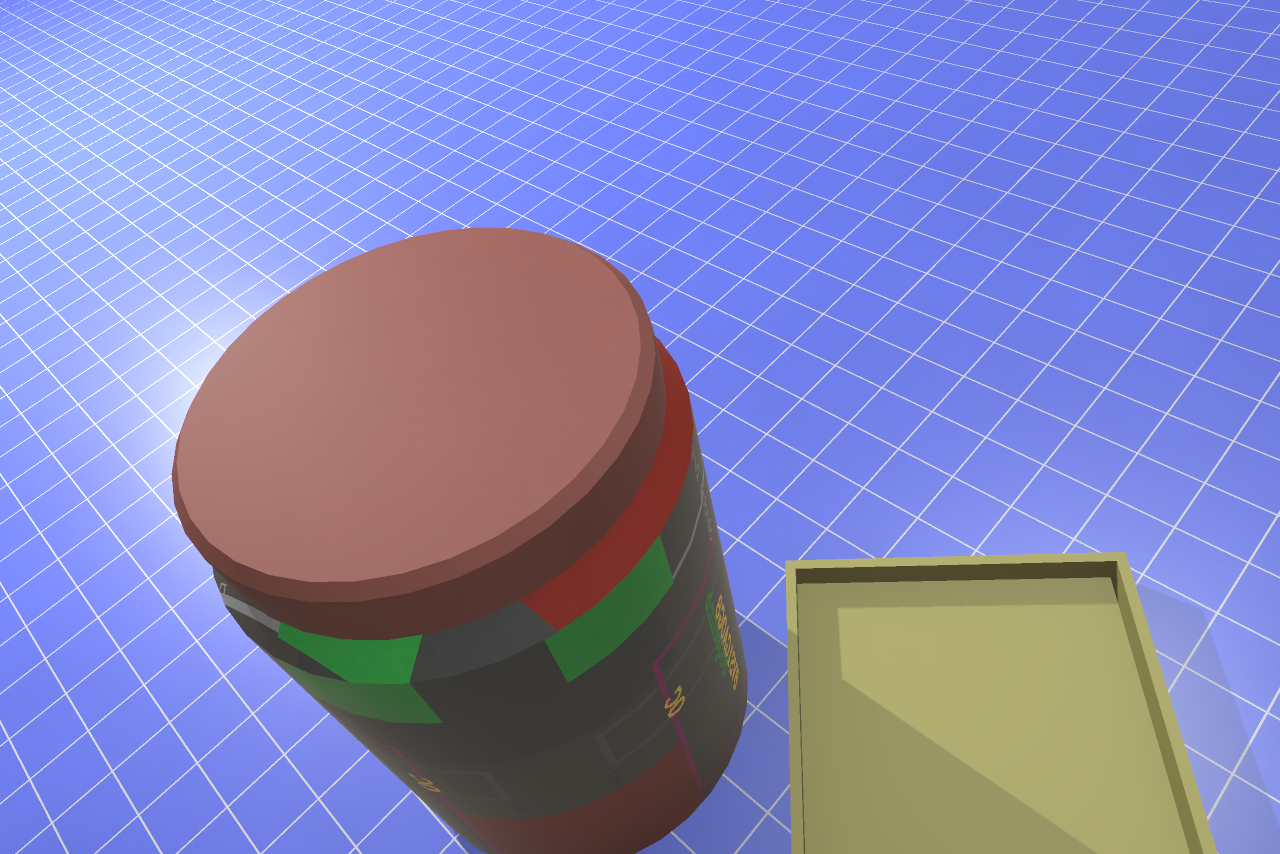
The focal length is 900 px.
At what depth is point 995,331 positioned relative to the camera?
0.978 ft

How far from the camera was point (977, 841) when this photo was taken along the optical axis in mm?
198

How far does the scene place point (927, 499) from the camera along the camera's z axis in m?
0.261

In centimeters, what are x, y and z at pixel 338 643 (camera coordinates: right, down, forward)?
(-4.5, 3.3, 13.6)

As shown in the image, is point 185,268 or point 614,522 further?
point 185,268

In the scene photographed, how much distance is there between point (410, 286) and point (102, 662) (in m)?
0.194

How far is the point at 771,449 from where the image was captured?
283 millimetres

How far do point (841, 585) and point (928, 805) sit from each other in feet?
0.196

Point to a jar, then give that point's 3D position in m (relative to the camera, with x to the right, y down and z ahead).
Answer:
(479, 535), at (-0.022, 0.015, 0.124)

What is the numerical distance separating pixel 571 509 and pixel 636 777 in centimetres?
8.0

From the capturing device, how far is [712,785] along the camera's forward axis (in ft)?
0.694

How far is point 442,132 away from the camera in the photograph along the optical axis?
0.454 meters

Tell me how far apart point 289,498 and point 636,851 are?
123mm

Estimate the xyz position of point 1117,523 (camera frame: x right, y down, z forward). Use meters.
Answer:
(0.129, 0.026, 0.245)

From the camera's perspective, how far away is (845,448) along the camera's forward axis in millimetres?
278

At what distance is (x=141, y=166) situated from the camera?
49.1cm

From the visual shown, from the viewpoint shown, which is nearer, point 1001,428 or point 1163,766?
point 1163,766

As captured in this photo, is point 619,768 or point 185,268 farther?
point 185,268
